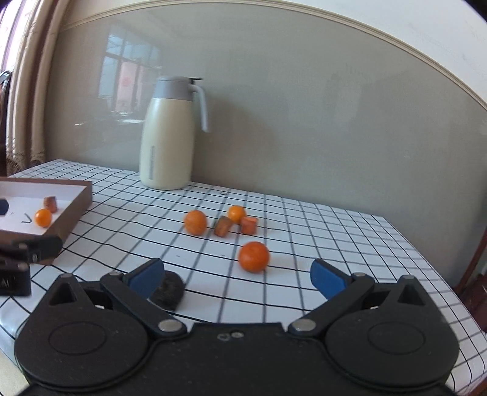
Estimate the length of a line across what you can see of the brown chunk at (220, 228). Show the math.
True size: about 3.5 cm
Opposite edges: (216, 235), (228, 218)
Size in pixels = sqrt((228 - 216)^2 + (235 - 218)^2) = 21 px
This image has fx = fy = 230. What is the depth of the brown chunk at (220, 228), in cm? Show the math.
Depth = focal length * true size / size in pixels = 230 * 3.5 / 21 = 38.3 cm
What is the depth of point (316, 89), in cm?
53.2
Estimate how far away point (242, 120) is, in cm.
58.4
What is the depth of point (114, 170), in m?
0.62
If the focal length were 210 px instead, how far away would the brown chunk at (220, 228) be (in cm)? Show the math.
Depth = focal length * true size / size in pixels = 210 * 3.5 / 21 = 35.0 cm
